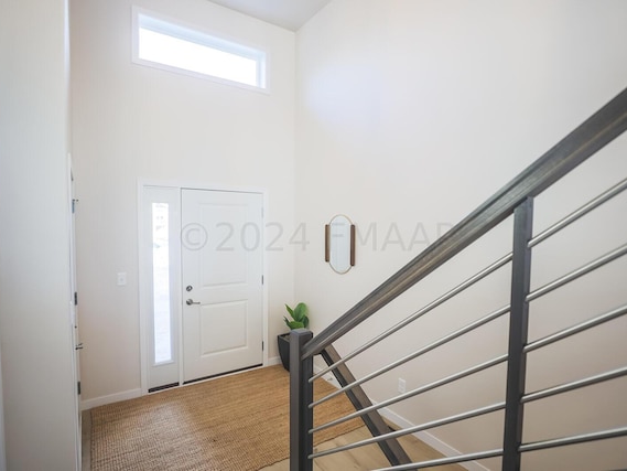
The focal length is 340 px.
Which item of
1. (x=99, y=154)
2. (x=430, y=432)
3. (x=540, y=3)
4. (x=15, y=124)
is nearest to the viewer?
(x=15, y=124)

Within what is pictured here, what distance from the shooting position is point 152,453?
246cm

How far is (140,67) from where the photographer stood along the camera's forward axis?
327cm

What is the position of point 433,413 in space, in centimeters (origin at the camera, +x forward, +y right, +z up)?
(252, 90, -132)

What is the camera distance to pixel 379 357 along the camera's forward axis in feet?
9.85

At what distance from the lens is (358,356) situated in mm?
3234

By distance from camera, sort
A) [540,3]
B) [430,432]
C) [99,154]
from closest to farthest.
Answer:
[540,3] < [430,432] < [99,154]

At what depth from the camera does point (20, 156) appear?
1606 mm

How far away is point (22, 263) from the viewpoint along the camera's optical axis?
1.61 m

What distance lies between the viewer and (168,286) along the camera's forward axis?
11.4 ft

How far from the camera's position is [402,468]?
3.66 feet

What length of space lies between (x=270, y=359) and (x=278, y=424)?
4.19 ft

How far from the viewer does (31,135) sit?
5.34 feet

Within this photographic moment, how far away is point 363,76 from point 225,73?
1594mm

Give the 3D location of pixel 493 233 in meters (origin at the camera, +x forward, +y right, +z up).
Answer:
(2.16, 1.15, 0.01)

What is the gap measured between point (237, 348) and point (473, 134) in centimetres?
318

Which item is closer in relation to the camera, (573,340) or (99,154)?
(573,340)

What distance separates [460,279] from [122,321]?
3.01 metres

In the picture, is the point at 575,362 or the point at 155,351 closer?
the point at 575,362

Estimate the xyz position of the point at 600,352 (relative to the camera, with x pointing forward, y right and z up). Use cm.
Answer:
(169, 145, -59)

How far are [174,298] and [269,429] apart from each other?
1.59m

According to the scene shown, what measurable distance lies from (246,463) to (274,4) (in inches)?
165
